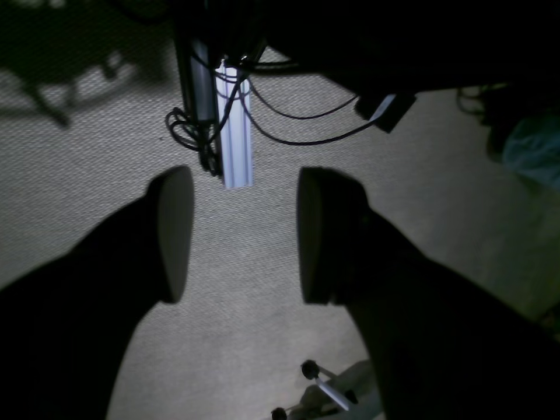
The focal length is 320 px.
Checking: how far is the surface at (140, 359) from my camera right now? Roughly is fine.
approx. 96 cm
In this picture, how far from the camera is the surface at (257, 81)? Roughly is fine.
approx. 63 cm
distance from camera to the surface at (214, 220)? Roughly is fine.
approx. 77 cm
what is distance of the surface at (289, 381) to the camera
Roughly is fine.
approx. 131 cm
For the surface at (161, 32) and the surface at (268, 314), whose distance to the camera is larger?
the surface at (268, 314)
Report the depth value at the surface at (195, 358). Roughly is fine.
approx. 104 cm
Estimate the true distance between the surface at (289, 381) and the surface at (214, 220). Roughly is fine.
approx. 89 cm
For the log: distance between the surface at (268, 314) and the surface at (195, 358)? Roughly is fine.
approx. 30 cm
